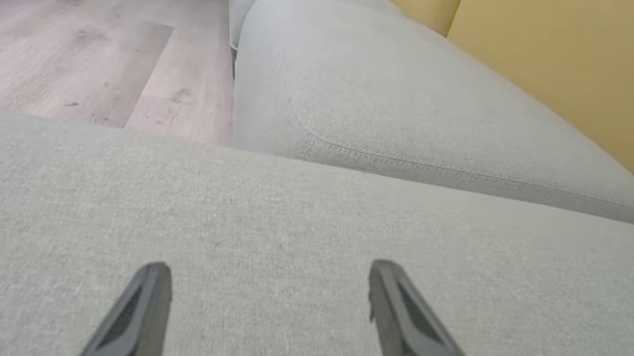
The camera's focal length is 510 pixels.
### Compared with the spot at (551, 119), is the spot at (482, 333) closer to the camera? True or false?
True.

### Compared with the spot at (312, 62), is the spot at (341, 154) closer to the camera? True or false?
True.

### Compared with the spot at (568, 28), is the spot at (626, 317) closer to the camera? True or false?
True.

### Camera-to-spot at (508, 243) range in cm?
37.3

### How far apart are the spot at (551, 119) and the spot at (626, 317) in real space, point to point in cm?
64.0

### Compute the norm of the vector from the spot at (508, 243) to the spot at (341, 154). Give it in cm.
26.7

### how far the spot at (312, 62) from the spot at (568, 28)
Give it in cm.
59.6

